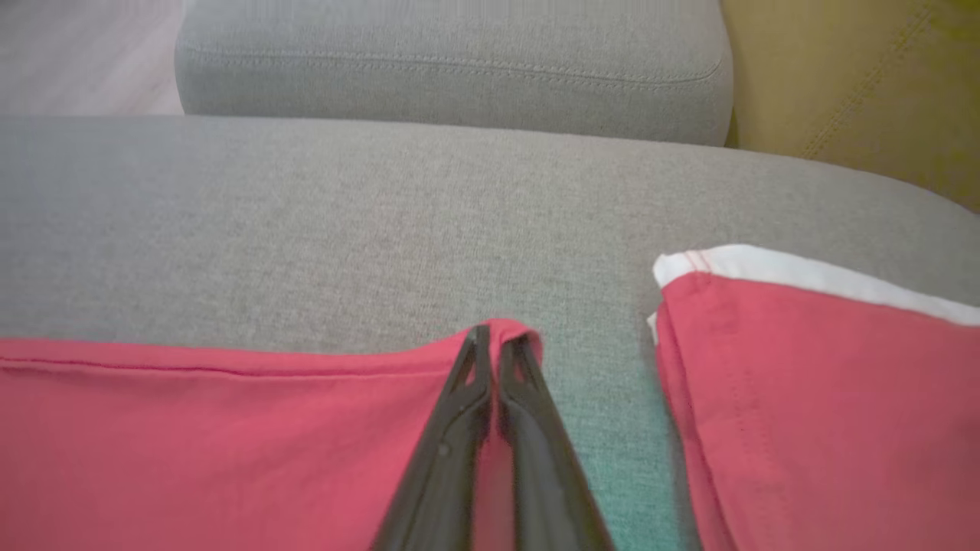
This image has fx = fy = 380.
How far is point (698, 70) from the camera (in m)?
0.307
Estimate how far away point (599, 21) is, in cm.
30.5
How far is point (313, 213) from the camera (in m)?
0.177
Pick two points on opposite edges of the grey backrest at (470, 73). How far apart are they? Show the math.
Physical span ≈ 50.4 cm
Edges: (176, 73), (732, 73)
Apparent span = 732 - 176 = 556 px
